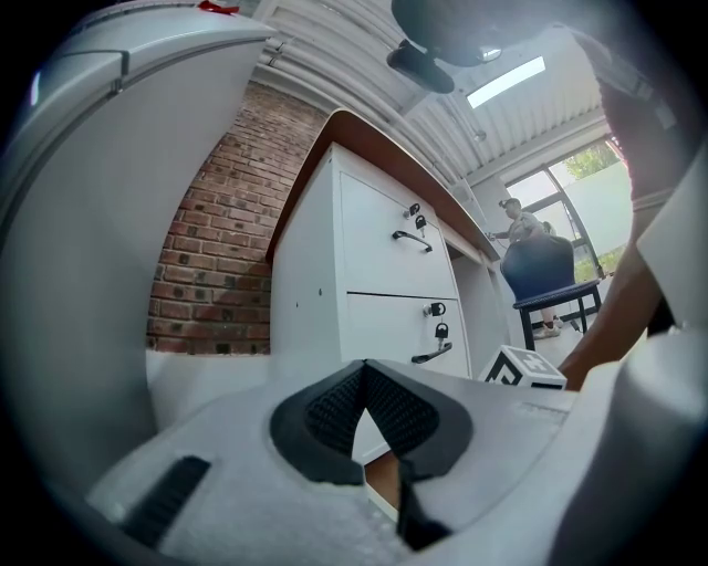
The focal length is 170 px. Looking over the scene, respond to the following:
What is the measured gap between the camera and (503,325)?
0.700 m

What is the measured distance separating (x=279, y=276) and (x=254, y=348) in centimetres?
30.9

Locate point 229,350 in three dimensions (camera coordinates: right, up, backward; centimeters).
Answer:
(-44.3, -24.6, -47.2)

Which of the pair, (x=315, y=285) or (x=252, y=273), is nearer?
(x=315, y=285)

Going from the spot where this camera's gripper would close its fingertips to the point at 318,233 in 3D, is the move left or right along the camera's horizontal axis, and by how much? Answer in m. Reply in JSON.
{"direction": "left", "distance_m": 0.064}

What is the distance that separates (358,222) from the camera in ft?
0.727

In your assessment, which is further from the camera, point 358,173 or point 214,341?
point 214,341

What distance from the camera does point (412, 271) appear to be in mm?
265

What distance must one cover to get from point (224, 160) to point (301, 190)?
72.4cm

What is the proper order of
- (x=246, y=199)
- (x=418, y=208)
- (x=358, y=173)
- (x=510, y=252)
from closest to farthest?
1. (x=358, y=173)
2. (x=418, y=208)
3. (x=246, y=199)
4. (x=510, y=252)

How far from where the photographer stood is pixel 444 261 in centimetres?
37.0

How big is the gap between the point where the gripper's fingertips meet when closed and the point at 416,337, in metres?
0.143

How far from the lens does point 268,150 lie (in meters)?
0.787

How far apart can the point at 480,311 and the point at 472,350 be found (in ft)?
0.686

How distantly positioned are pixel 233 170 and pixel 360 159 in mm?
780

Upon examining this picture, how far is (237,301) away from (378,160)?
0.630 meters

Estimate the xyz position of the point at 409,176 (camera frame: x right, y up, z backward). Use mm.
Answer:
(119, 238, -337)

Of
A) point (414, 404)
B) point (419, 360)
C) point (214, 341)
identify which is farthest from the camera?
point (214, 341)

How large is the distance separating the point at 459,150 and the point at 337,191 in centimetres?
333.9

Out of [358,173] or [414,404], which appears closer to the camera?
[414,404]

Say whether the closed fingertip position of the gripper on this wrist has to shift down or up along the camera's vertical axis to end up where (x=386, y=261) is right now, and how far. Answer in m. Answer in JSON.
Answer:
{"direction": "up", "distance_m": 0.080}

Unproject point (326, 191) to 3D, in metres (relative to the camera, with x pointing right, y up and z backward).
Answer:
(-0.045, 0.130, -0.226)

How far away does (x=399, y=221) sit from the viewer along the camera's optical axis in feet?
0.953

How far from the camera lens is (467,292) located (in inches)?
30.52

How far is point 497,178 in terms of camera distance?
2.250m

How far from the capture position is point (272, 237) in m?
0.520

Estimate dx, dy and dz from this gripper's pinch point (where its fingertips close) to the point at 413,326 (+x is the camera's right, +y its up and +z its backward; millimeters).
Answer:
(72, -14, -119)
